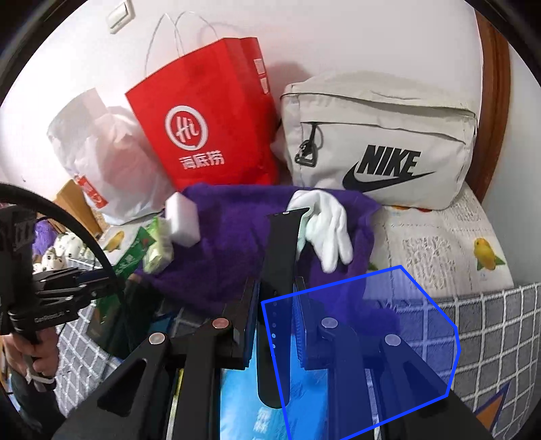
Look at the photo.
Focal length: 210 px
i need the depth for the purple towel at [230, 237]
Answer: 0.317 meters
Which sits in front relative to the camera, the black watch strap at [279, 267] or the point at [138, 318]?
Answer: the black watch strap at [279, 267]
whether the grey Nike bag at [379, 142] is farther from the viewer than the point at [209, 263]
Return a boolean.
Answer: false
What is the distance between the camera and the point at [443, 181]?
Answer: 0.233 meters
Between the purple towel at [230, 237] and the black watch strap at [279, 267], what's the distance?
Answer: 0.205 meters
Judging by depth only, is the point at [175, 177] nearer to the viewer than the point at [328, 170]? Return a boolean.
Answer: false
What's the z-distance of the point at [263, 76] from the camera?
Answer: 0.279 meters
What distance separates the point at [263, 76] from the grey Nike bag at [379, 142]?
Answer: 0.215 meters
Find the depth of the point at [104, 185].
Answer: 0.310 meters
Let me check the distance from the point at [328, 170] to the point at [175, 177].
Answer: 0.309 meters
